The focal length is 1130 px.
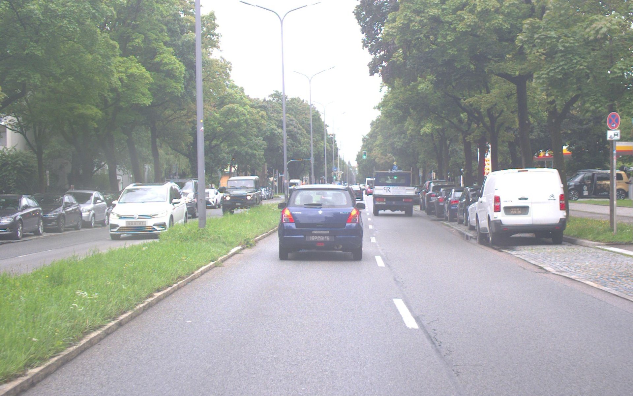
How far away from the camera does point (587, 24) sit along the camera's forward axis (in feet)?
95.7

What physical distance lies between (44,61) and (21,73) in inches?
203

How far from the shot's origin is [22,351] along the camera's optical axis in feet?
27.5

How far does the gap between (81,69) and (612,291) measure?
31.3 metres

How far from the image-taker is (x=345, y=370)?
920cm

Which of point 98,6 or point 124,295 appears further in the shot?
point 98,6

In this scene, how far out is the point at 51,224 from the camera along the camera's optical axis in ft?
127

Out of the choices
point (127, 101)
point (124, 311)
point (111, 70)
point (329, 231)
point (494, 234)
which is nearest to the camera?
point (124, 311)

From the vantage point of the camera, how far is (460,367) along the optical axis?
30.6 ft

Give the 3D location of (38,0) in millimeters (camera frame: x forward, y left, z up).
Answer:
(39652, 9705, 6754)

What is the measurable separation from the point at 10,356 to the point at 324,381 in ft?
7.67

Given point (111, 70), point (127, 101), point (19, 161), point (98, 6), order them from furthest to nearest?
point (19, 161)
point (127, 101)
point (111, 70)
point (98, 6)

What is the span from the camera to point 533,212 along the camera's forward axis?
92.2 ft

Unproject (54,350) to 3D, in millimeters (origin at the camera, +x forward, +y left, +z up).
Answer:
(8858, 2037, -1222)

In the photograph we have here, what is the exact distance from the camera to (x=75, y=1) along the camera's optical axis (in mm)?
40030

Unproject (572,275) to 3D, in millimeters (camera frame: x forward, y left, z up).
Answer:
(20174, -4615, -1437)

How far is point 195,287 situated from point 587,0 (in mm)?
15276

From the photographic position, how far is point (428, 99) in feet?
201

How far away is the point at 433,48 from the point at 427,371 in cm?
2855

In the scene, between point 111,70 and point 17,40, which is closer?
point 17,40

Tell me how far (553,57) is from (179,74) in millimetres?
31736

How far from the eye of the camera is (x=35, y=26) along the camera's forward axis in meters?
40.1

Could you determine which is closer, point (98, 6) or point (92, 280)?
point (92, 280)
